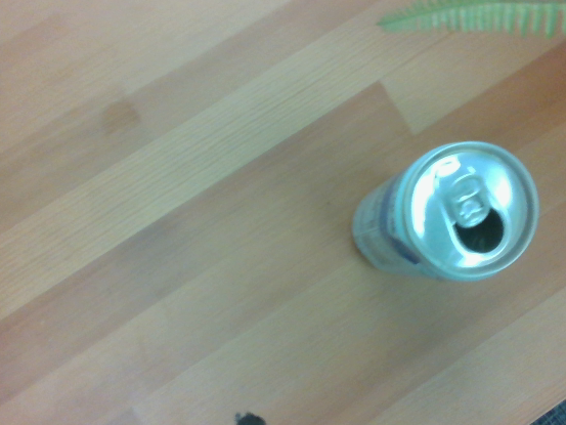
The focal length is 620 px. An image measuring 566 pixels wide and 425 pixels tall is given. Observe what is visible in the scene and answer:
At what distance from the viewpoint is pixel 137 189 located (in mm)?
366

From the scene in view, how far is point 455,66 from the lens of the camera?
1.255ft

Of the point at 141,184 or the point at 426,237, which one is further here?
the point at 141,184

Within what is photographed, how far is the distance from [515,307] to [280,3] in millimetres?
231

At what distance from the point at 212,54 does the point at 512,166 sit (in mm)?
202

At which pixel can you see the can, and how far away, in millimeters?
[453,211], 241 millimeters

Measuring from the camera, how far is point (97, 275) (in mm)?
361

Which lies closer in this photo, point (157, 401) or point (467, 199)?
point (467, 199)

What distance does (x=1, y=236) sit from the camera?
363mm

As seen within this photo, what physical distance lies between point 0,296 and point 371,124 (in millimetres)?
236

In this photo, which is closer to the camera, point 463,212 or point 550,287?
point 463,212

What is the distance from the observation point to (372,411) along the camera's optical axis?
1.186ft

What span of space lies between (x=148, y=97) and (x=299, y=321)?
160 millimetres

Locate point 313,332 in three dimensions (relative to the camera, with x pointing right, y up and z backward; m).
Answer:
(0.018, -0.070, -0.364)

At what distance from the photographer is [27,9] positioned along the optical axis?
1.229ft

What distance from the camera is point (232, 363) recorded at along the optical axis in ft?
1.181

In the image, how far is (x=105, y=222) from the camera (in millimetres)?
364

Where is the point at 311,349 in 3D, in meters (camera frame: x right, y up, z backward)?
(0.017, -0.080, -0.363)
